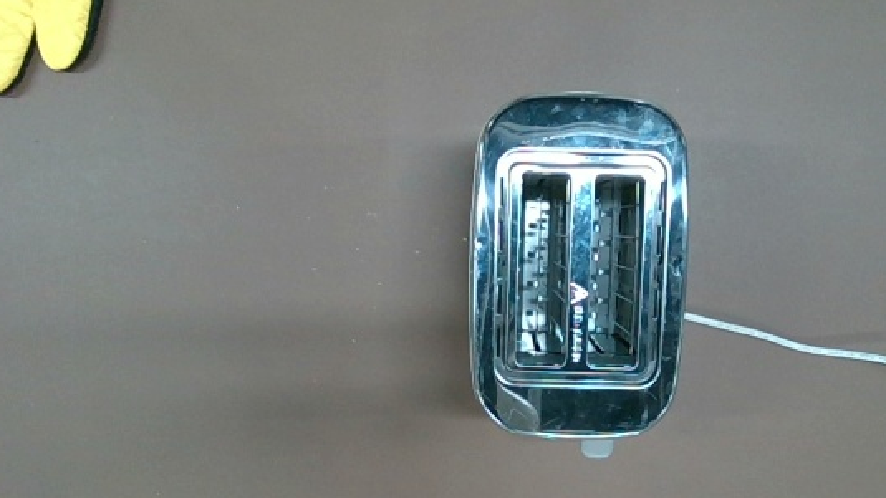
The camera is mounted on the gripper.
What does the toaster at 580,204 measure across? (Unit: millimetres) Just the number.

155

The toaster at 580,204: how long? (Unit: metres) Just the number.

0.248

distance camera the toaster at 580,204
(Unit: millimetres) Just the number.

455

